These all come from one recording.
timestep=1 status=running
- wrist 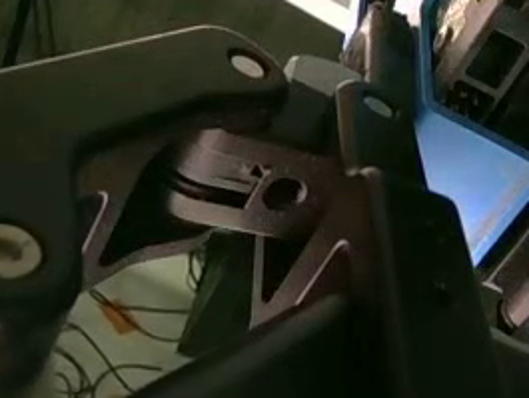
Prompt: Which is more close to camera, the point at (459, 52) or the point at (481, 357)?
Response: the point at (481, 357)

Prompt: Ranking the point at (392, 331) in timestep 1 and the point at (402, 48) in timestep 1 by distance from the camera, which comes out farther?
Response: the point at (402, 48) in timestep 1

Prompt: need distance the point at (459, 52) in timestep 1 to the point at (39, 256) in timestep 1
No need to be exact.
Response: 3 in

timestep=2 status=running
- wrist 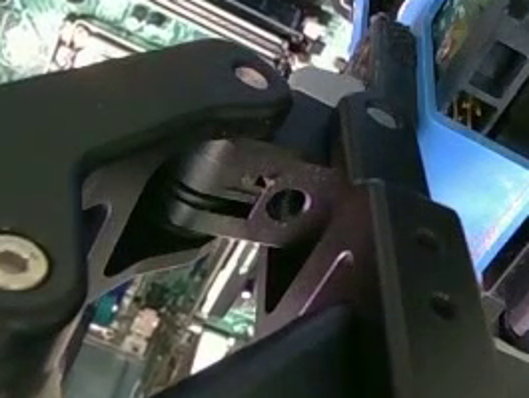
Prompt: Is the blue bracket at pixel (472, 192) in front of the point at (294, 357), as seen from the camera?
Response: no

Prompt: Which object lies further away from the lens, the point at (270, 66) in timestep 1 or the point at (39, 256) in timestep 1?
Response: the point at (270, 66) in timestep 1

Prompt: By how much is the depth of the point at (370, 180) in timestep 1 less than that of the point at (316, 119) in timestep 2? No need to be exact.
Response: 1 in

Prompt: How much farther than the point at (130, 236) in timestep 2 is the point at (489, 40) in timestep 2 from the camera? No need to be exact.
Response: 1 in

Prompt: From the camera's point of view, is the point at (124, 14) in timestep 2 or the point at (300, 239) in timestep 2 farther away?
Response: the point at (124, 14) in timestep 2

